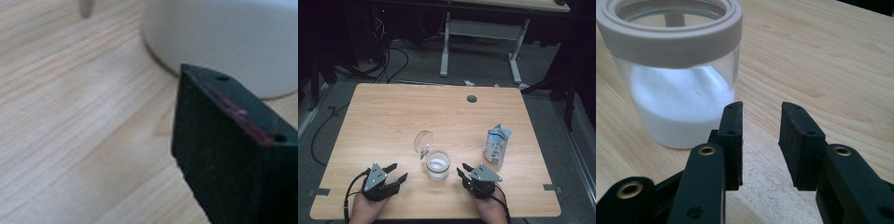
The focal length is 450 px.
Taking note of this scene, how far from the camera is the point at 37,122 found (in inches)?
6.61

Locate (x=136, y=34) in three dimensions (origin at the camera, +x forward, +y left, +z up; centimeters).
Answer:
(21.4, 0.6, 3.7)

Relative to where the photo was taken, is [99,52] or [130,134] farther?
[99,52]

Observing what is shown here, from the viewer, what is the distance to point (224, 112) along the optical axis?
87 millimetres

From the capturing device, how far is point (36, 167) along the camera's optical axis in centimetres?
15.4

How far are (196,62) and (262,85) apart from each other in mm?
26

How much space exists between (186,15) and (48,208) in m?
0.09

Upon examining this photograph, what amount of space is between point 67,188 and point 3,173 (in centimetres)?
2.3

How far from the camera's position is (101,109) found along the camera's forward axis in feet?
0.58

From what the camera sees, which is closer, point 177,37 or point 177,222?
point 177,222

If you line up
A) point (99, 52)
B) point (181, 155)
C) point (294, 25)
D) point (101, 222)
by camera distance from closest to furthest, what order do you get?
1. point (181, 155)
2. point (101, 222)
3. point (294, 25)
4. point (99, 52)

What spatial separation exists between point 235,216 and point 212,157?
1.2 centimetres

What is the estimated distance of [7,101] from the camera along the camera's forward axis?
0.17 metres

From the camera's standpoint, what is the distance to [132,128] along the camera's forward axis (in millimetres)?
175

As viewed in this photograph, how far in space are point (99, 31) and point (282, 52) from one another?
7.9cm

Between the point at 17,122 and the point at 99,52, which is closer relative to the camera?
the point at 17,122

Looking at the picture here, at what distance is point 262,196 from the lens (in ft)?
0.26

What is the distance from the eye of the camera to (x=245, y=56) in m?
0.18

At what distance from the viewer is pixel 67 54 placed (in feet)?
0.64

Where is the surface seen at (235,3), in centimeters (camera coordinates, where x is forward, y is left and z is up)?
(16.8, -3.0, 3.9)

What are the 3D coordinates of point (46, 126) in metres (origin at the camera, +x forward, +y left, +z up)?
(0.168, 0.039, -0.006)

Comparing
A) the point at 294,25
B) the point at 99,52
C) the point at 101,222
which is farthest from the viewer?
the point at 99,52

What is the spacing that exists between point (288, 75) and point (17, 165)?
0.11 meters
